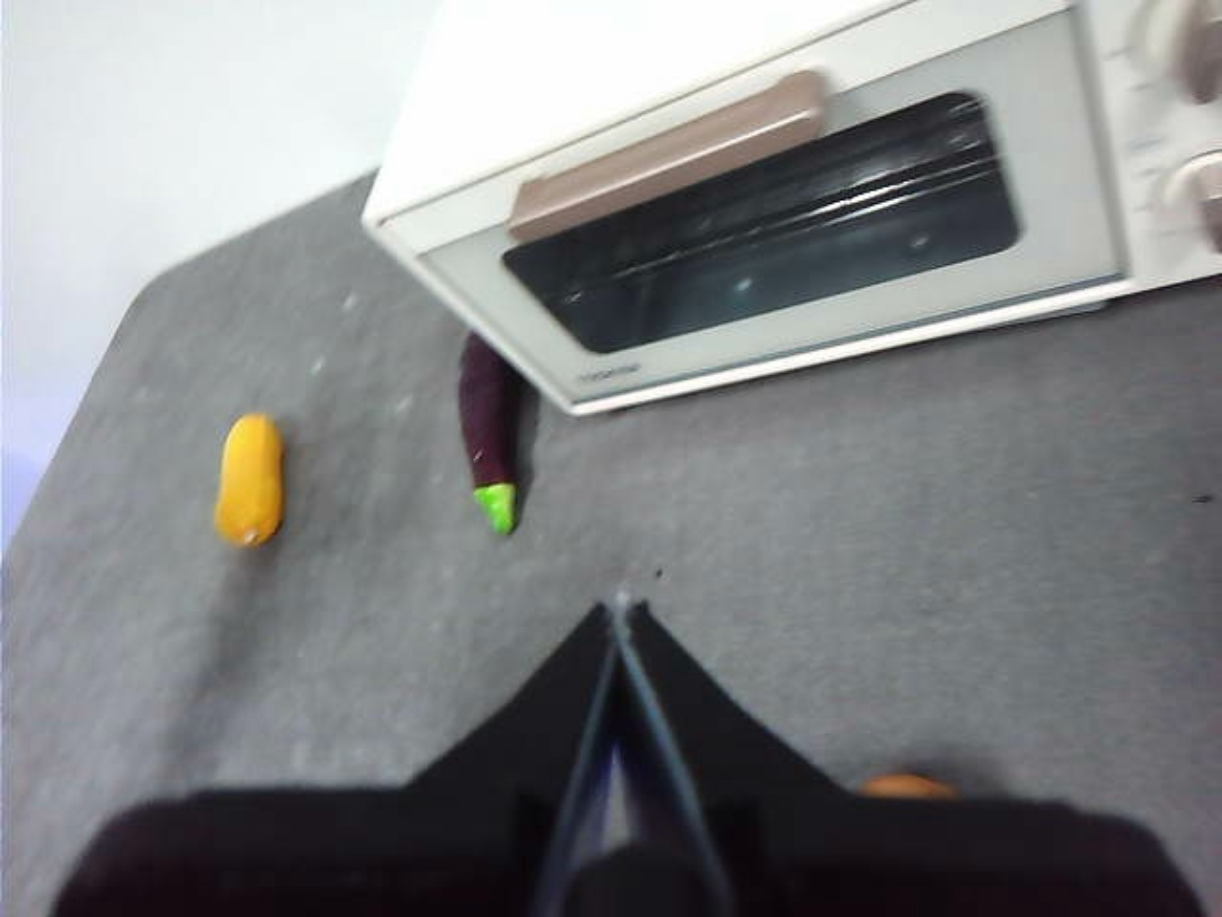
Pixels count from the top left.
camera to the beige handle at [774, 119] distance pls 29.5 cm
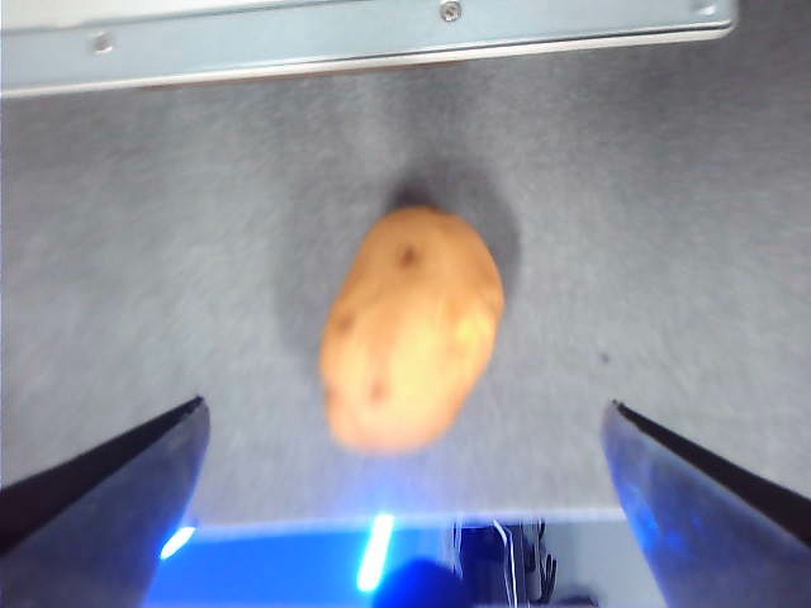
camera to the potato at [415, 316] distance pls 19.4 cm
